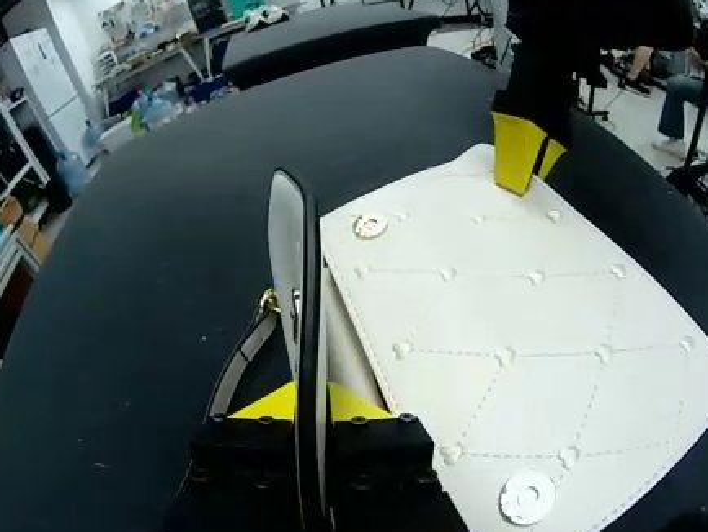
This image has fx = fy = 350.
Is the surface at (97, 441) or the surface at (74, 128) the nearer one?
surface at (97, 441)
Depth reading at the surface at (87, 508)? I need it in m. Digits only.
0.120
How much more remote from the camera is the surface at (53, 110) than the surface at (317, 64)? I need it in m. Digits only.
1.507
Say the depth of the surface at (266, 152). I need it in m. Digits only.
0.355
